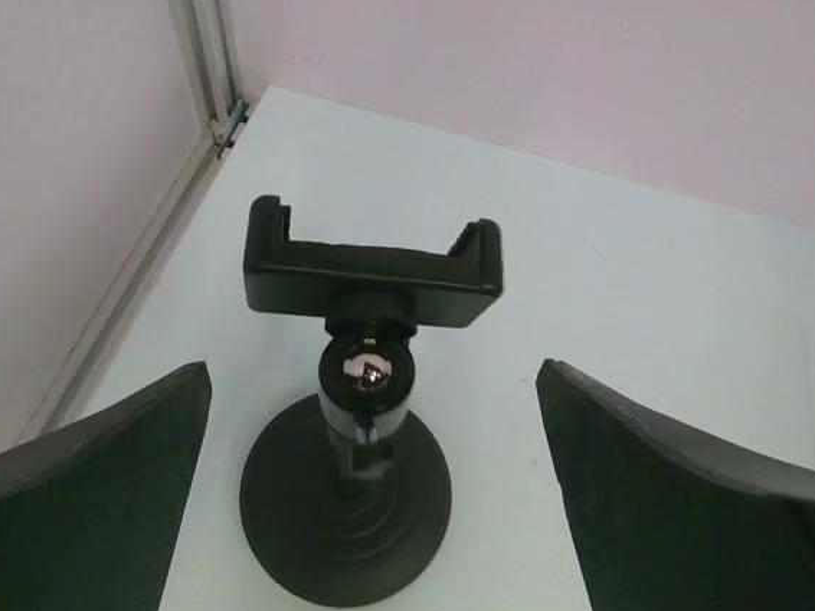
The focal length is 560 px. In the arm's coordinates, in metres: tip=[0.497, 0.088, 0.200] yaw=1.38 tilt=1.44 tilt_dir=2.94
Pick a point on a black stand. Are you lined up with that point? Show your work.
Black stand: at (336, 497)
Spot straight below the gripper: (373, 370)
Gap right in the picture ≈ -0.009 m
Gap up in the picture ≈ 0.001 m
Picture right, in the arm's axes = (cos(yaw), sin(yaw)) = (cos(1.38), sin(1.38)) = (0.190, 0.982)
Picture up, in the arm's axes = (-sin(yaw), cos(yaw)) = (-0.982, 0.190)
Move = gap right × picture right + gap up × picture up = -0.009 × (0.190, 0.982) + 0.001 × (-0.982, 0.190) = (-0.003, -0.009) m
New position = tip + move = (0.497, 0.088) + (-0.003, -0.009) = (0.494, 0.079) m
Distance to move = √((-0.003)² + (-0.009)²) = 0.009 m
Lined up (within 0.02 m)? 0.009 < 0.02, so yes
